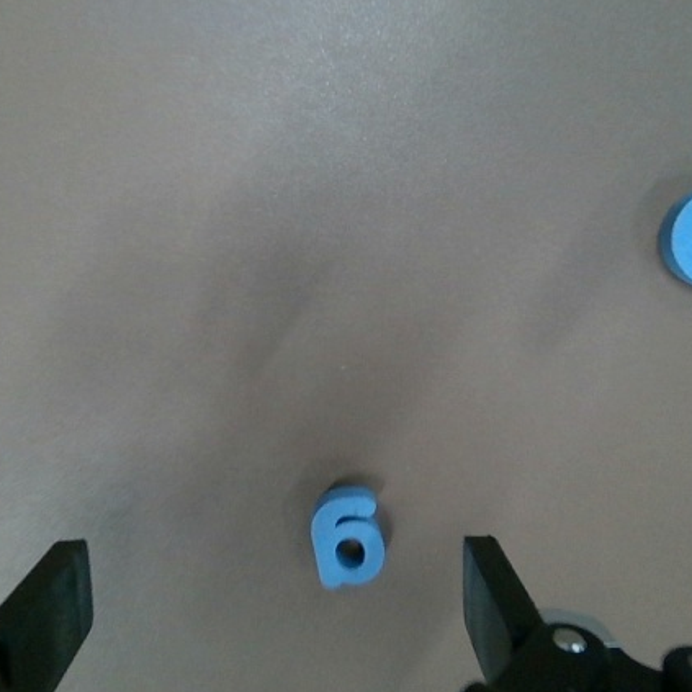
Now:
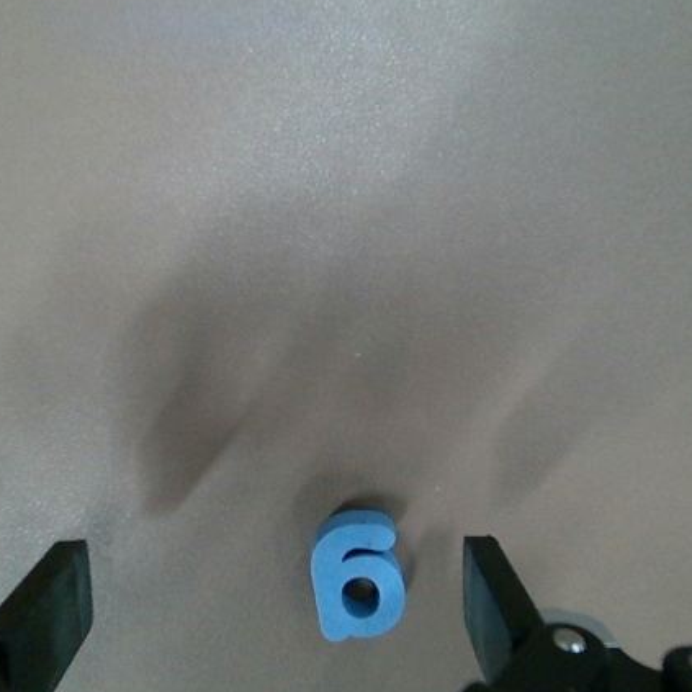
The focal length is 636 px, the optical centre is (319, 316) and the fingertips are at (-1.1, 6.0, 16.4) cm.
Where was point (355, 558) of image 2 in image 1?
[345, 523]
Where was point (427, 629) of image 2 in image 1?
[402, 576]
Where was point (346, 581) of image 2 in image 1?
[338, 542]
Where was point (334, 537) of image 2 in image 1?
[328, 508]
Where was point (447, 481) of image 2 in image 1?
[416, 463]
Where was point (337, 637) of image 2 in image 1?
[333, 584]
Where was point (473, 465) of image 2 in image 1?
[435, 450]
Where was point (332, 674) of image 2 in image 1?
[330, 614]
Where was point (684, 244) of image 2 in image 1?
[593, 275]
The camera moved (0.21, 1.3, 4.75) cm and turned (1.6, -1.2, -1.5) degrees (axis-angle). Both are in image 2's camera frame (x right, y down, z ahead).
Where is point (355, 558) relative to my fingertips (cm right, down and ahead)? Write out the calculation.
Same point in image 1: (345, 523)
Lens distortion: small, but the parallax is too slight for a reliable depth
Depth by eye ≈ 16.7 cm
Right of the camera = (x - centre x) × depth / focal length = (355 - 319) × 16.7 / 636 = 0.9 cm
Down from the camera = (y - centre y) × depth / focal length = (558 - 316) × 16.7 / 636 = 6.4 cm
Offset = (right, down, depth) - fingertips = (0.9, 6.4, 16.7) - (-1.1, 6.0, 16.4) = (2.0, 0.4, 0.3) cm
Between the fingers? maybe
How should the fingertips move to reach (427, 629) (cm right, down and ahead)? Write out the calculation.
Same point in image 1: (402, 576)
Lens distortion: small
Without the rotation = (402, 576) rotated by (-1.6, 1.2, 1.5) degrees = (409, 600)
Parallax in y = 600 - 629 = -29 px
Pixels from centre = 600 - 316 = 284 px
Depth = (focal length × move down - pixels from centre × move ahead) / parallax = (636 × 1.3 - 284 × 4.75) / (-29) = (826.8 - 1349) / (-29) = -522.2 / (-29) = 18.0 cm
Right of the camera = (x - centre x) × depth / focal length = (427 - 319) × 18.0 / 636 = 3.1 cm
Down from the camera = (y - centre y) × depth / focal length = (629 - 316) × 18.0 / 636 = 8.9 cm
Offset = (right, down, depth) - fingertips = (3.1, 8.9, 18.0) - (-1.1, 6.0, 16.4) = (4.2, 2.9, 1.6) cm
Between the fingers? no
